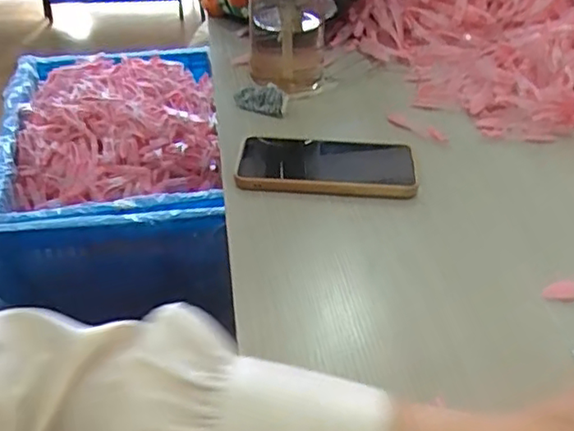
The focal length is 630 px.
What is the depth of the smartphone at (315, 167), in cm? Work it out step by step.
Edges: (237, 163), (415, 173)
Actual size across the view ≈ 16.1 cm
Size in pixels = √((415 - 237)² + (173 - 163)²) = 178 px
Distance from the camera = focal length · actual size / size in pixels = 630 · 16.1 / 178 = 57.0 cm
